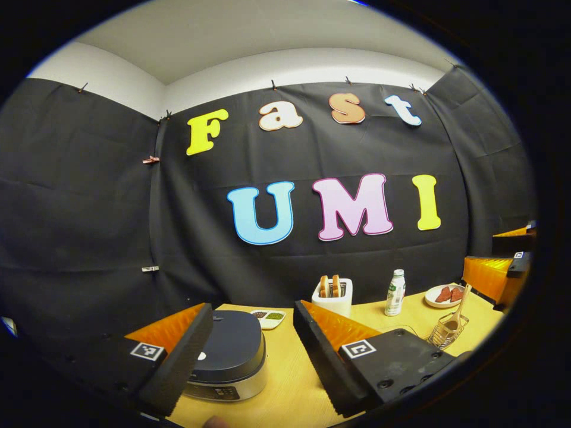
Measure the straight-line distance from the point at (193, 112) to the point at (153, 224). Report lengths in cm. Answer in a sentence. The segment joining the point at (193, 112) and the point at (153, 224) has a length of 90.9 cm.
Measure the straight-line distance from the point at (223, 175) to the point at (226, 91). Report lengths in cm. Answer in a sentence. The segment joining the point at (223, 175) and the point at (226, 91) has a length of 77.9 cm.
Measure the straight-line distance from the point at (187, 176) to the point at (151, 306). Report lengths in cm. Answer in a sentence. The segment joining the point at (187, 176) and the point at (151, 306) has a length of 90.7 cm.
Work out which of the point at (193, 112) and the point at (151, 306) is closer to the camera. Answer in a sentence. When the point at (193, 112) and the point at (151, 306) are compared by distance to the camera, the closer is the point at (151, 306).
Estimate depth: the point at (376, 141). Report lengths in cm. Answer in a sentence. The z-distance from the camera to the point at (376, 141) is 85.6 cm.
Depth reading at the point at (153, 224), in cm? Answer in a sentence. From the look of it, the point at (153, 224) is 92.0 cm from the camera.
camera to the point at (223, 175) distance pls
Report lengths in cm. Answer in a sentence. From the viewpoint of this photo, the point at (223, 175) is 93.9 cm away.
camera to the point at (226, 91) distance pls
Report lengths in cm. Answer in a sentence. Measured from the camera, the point at (226, 91) is 104.5 cm away.
